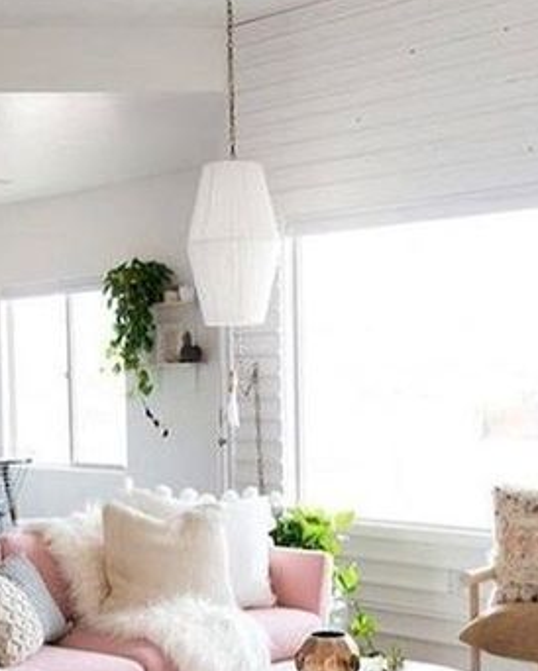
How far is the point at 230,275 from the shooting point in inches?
204

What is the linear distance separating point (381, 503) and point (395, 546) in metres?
0.29

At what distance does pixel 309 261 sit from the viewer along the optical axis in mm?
6056

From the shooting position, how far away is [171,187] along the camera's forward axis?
7604mm

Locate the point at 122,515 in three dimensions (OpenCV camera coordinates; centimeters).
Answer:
(-55, 67, 435)

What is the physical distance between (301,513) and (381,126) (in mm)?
1838

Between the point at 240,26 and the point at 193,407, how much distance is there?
7.89 feet

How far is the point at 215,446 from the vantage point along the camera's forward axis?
7211 mm

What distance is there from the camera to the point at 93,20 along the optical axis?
18.8 ft

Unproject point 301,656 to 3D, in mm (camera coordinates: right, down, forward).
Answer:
(94, 915, 3292)

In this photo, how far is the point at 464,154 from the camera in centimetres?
532

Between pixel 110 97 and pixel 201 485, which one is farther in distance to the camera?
pixel 201 485

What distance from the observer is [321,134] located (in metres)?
5.83

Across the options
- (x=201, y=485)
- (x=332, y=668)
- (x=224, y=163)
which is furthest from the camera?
(x=201, y=485)

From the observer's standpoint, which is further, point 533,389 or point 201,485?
point 201,485

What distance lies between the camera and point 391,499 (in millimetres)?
5749

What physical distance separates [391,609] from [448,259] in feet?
5.49

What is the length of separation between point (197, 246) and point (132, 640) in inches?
77.0

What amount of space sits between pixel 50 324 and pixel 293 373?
3047 millimetres

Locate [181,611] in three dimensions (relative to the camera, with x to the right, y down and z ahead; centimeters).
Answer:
(-31, 97, 407)

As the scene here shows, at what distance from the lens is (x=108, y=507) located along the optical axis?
4400 millimetres

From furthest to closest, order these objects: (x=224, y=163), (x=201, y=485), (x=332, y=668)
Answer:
1. (x=201, y=485)
2. (x=224, y=163)
3. (x=332, y=668)
